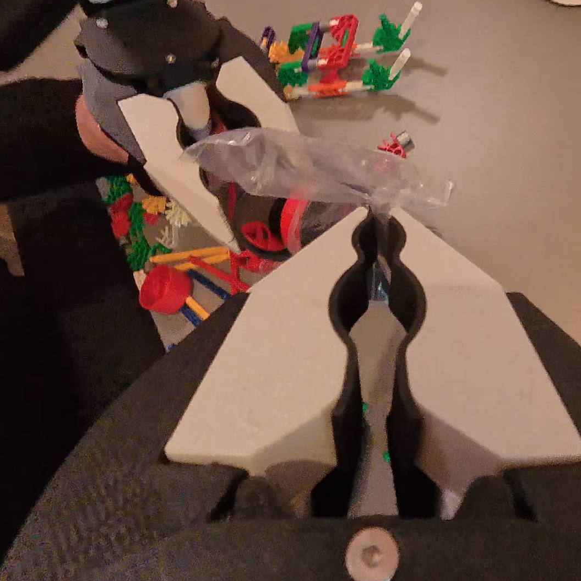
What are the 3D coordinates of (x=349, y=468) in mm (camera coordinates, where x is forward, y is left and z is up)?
(280, -41, -108)

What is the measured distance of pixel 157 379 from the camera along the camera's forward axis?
0.270ft

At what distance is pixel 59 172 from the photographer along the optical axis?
401mm

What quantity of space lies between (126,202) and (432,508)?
0.382 meters

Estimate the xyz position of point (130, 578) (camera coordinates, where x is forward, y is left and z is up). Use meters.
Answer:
(0.055, 0.016, -0.030)

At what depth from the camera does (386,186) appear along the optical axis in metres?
0.129

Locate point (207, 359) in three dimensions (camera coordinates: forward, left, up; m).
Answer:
(0.084, 0.013, -0.012)

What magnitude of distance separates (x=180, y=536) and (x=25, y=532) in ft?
0.071

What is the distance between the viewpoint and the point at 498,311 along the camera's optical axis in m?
0.083

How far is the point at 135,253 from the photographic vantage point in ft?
1.437

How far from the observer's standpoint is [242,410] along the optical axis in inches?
2.94

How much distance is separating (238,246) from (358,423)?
12.7 cm

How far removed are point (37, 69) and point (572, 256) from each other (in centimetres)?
70.9

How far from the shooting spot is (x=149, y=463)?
70 mm

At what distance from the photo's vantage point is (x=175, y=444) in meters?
0.072

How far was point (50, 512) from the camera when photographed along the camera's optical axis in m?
0.067
